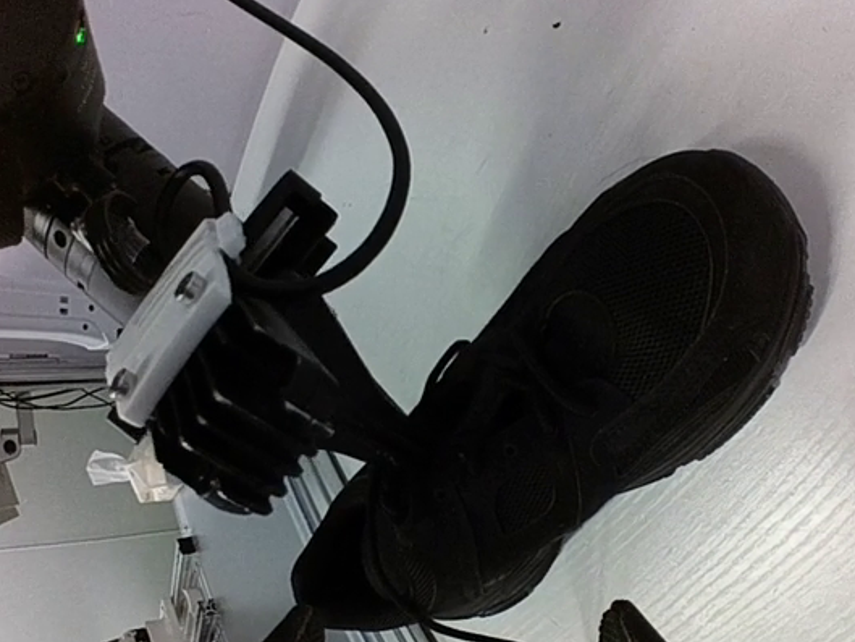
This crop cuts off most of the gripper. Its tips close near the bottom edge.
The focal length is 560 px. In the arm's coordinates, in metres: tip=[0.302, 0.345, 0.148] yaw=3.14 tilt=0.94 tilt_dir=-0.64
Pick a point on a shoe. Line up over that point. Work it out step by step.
Shoe: at (653, 329)
Going straight down, the gripper lands at: (752, 483)
Gap right in the picture: about -0.011 m
Gap up in the picture: about 0.059 m
Picture right, in the arm's axes = (cos(yaw), sin(yaw)) = (cos(3.14), sin(3.14)) = (-1.000, 0.002)
Picture up, in the arm's axes = (-sin(yaw), cos(yaw)) = (-0.002, -1.000)
Move = gap right * picture right + gap up * picture up = -0.011 * (-1.000, 0.002) + 0.059 * (-0.002, -1.000) = (0.011, -0.059) m
Goal = tip + move = (0.302, 0.345) + (0.011, -0.059) = (0.313, 0.286) m
Length of the move = sqrt(0.011^2 + (-0.059)^2) = 0.060 m
Lined up to begin with (within 0.02 m)? 0.060 >= 0.02, so no
